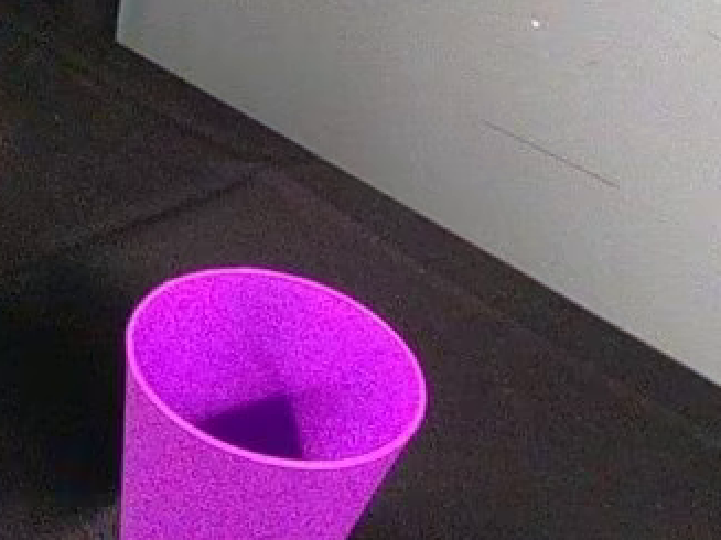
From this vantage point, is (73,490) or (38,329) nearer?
(73,490)

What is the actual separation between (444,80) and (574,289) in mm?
209

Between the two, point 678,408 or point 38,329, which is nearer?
point 38,329

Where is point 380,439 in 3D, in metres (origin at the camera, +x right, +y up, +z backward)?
(0.005, -0.040, -0.207)

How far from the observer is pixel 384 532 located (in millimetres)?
274

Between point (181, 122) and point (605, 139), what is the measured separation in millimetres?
371

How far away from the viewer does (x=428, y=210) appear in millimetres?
789

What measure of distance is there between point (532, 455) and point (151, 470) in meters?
0.18

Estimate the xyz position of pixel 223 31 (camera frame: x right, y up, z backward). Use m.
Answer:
(-0.134, 0.233, -0.843)

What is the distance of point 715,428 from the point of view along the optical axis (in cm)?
36.4

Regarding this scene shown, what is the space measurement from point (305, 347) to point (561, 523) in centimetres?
13.1

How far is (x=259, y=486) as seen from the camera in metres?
0.17

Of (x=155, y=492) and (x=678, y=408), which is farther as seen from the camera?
(x=678, y=408)

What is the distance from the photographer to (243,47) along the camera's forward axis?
2.744 ft

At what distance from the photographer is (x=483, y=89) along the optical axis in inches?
28.46

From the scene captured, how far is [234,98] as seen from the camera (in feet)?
2.83

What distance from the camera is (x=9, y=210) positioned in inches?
13.63

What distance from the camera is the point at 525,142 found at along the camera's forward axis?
0.72 metres

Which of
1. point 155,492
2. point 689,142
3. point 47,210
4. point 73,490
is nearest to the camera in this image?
point 155,492

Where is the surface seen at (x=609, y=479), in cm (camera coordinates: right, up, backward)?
(9.1, -7.7, -32.2)

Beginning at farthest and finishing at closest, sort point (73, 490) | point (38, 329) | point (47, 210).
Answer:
1. point (47, 210)
2. point (38, 329)
3. point (73, 490)

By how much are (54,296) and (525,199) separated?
498 mm
